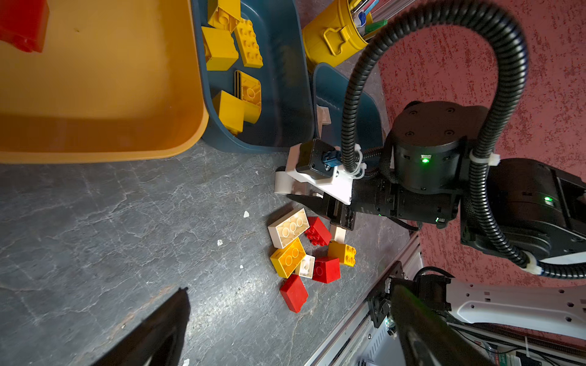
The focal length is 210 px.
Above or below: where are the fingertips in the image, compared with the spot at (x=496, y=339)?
above
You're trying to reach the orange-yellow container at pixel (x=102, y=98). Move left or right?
left
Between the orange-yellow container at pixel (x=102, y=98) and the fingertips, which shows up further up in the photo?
the orange-yellow container at pixel (x=102, y=98)
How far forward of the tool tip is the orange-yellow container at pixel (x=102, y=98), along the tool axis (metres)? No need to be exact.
0.14 m
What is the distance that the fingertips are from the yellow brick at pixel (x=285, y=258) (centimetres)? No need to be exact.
21 cm
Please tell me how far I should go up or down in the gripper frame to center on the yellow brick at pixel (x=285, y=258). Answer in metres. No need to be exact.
0.14 m down
